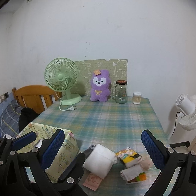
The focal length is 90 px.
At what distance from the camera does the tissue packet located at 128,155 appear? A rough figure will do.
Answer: Somewhere near 21 cm.
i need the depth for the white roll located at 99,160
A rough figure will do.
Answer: The camera is 21 cm from the white roll located at 99,160.
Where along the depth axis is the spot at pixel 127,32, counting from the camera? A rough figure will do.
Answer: It's about 50 cm away.
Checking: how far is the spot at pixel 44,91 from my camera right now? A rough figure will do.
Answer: Maybe 81 cm.
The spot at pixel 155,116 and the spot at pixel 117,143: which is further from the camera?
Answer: Looks like the spot at pixel 155,116.
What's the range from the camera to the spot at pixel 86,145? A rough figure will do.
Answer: The depth is 31 cm.
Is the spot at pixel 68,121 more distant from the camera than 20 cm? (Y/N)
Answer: Y
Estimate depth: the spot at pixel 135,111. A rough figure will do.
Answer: 49 cm from the camera.
